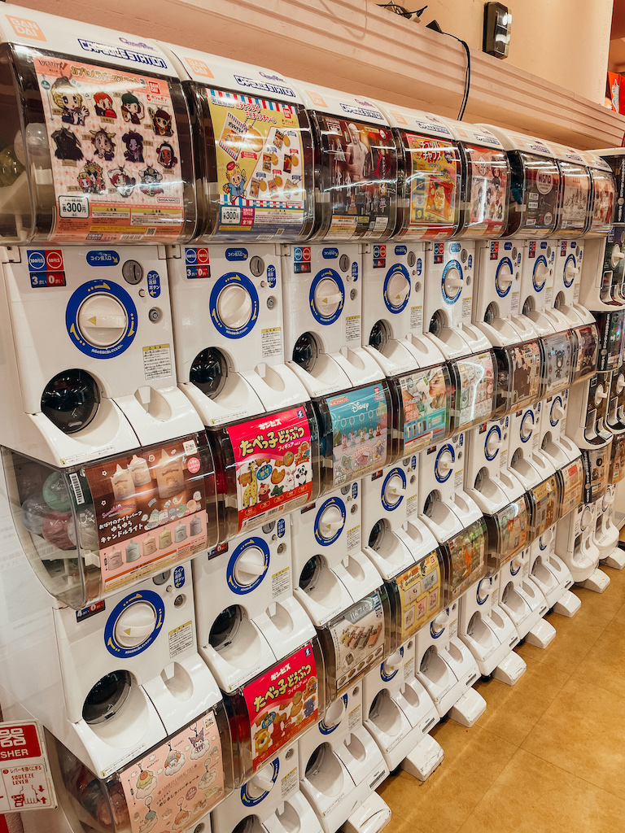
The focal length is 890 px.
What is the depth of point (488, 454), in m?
2.370
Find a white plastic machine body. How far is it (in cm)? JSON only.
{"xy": [249, 604], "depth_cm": 163.5}
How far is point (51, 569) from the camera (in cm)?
130.8
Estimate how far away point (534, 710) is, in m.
2.377
